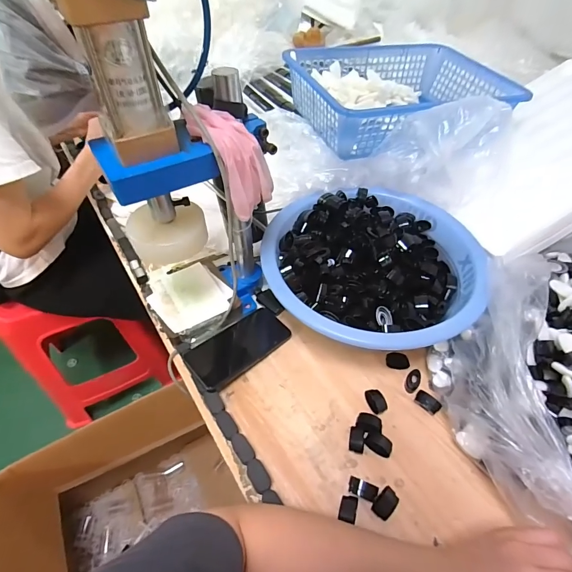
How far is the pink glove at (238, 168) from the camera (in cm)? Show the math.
Opposite edges: (193, 105), (253, 211)
Real size ≈ 14.2 cm
Size in the image = √((253 - 193)² + (211 - 105)²) = 122 px
Focal length ≈ 340 px
Distance from the camera = focal length × real size / size in the image = 340 × 14.2 / 122 = 39.6 cm
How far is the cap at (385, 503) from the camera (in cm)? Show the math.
Opposite edges: (394, 492), (375, 515)
Real size ≈ 3.5 cm
Size in the image = √((394 - 375)² + (515 - 492)²) = 30 px
Distance from the camera = focal length × real size / size in the image = 340 × 3.5 / 30 = 39.7 cm
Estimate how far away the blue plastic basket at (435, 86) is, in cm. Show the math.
Opposite edges: (294, 105), (531, 96)
Real size ≈ 46.5 cm
Size in the image = √((531 - 294)² + (105 - 96)²) = 237 px
Distance from the camera = focal length × real size / size in the image = 340 × 46.5 / 237 = 66.7 cm
